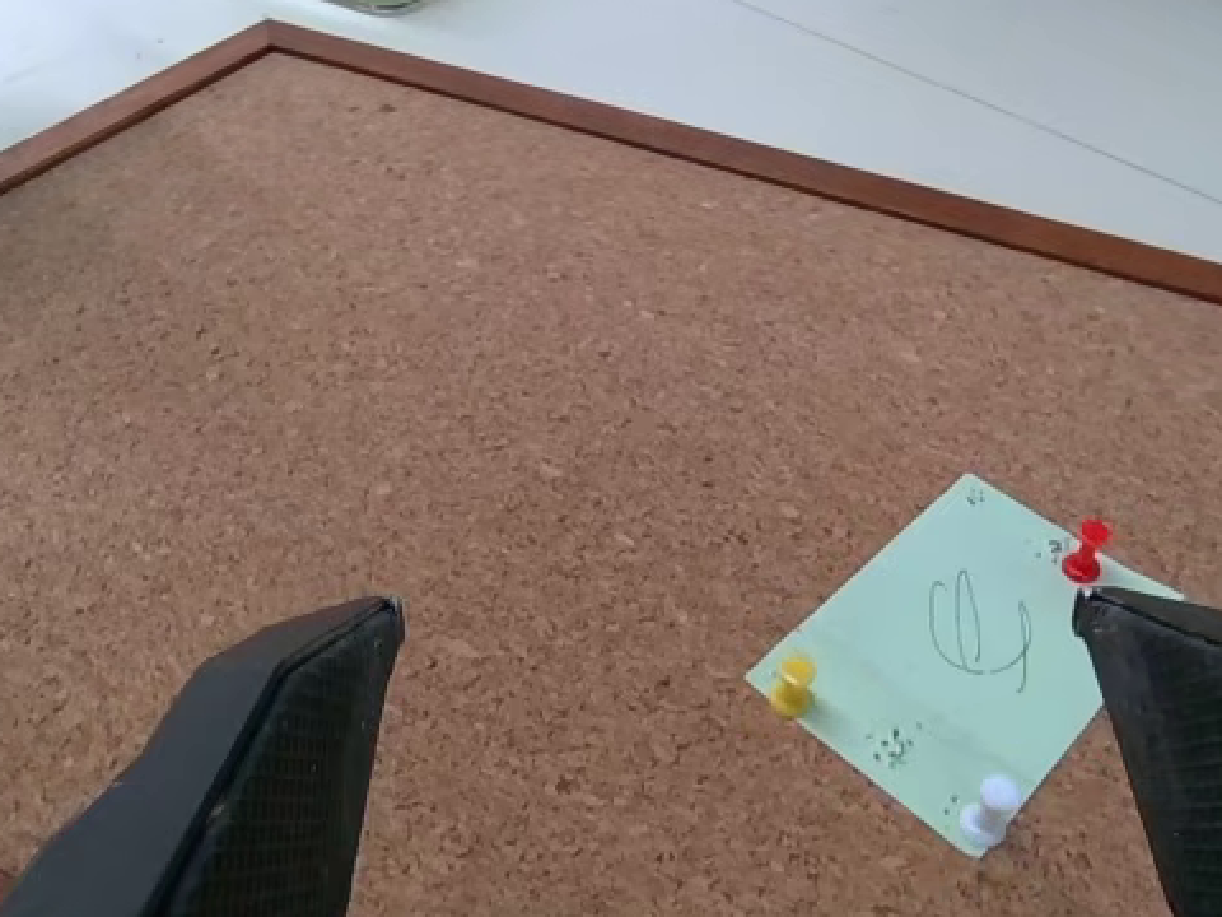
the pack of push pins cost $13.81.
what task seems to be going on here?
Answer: pinning a note to a corkboard
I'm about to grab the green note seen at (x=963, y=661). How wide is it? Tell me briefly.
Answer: I'd put it at 50 millimetres.
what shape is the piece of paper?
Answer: roughly square
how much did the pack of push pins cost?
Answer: the pack of push pins cost $13.81.
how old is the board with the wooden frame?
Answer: i can't tell how old the board is from a photo.
